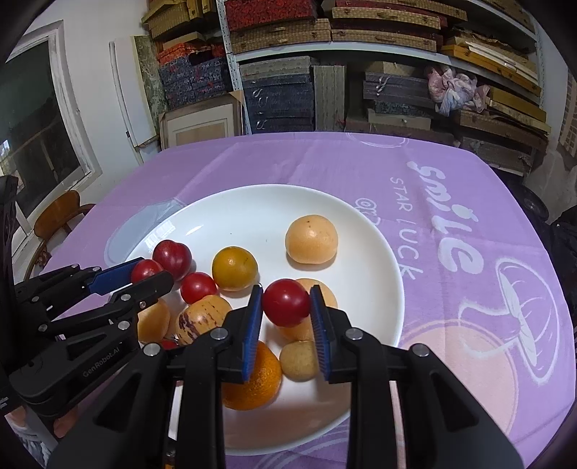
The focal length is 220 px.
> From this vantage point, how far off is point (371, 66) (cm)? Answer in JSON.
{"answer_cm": 83}
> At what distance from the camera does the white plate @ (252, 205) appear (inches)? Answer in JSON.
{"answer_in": 10}
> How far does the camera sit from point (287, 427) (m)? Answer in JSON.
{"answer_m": 0.10}
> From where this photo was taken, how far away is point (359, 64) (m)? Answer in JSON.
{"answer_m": 0.87}
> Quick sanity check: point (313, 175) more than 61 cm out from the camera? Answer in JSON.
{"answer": false}
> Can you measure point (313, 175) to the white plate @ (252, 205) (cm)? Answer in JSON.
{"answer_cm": 13}
